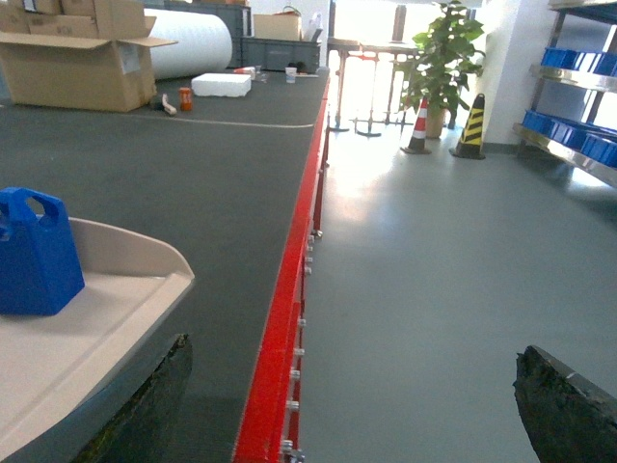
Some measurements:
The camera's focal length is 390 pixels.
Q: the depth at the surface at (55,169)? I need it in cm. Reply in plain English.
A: The surface at (55,169) sits about 91.7 cm away.
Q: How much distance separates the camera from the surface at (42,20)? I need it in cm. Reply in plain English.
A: The surface at (42,20) sits about 129.8 cm away.
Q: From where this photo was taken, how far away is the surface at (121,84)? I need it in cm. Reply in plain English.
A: 136.1 cm, roughly.
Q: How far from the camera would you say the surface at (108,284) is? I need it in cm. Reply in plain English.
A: Estimated at 32.7 cm.
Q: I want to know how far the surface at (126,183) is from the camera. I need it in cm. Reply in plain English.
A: Depth: 86.7 cm.
